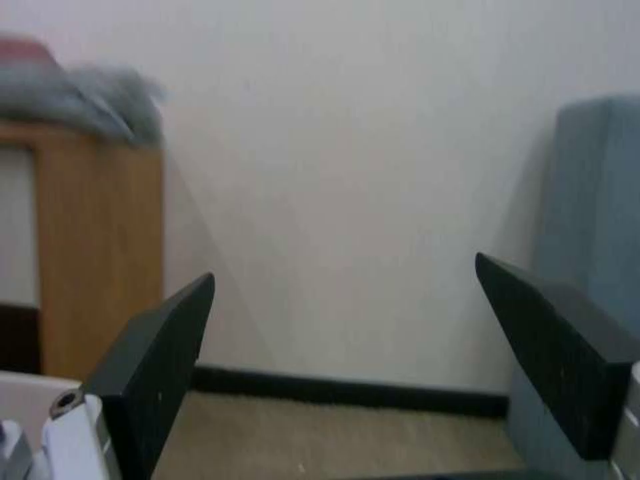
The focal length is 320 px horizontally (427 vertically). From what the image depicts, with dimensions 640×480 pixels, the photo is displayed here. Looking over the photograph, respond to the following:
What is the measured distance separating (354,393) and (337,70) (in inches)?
21.98

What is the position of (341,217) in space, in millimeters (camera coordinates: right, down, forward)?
(45, -43, 725)

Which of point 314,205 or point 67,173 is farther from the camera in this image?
point 314,205

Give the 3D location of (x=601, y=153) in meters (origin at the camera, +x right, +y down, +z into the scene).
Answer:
(0.484, -0.115, 0.553)

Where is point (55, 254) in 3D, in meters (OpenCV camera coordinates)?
(-0.338, 0.011, 0.409)

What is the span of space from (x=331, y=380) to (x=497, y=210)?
0.484 metres

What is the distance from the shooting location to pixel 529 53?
67.4cm

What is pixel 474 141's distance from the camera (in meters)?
0.702

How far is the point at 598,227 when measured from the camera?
0.551 meters

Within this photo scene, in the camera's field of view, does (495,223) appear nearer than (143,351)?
No

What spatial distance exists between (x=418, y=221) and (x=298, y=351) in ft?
1.179

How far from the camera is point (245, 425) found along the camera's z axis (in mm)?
719

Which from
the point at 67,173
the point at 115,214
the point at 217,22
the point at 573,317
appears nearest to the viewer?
the point at 573,317

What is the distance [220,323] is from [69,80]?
45.9 cm

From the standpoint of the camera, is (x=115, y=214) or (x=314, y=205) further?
(x=314, y=205)

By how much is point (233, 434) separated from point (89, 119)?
52.1 cm

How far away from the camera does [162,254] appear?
0.722 m

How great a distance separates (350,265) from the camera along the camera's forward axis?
0.743 meters

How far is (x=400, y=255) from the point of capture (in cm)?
74.1

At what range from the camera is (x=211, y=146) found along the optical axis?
0.699 meters

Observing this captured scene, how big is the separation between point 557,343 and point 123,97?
0.530m

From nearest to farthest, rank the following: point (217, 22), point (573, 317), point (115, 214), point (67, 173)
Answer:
point (573, 317)
point (67, 173)
point (115, 214)
point (217, 22)

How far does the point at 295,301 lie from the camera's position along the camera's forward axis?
0.755m
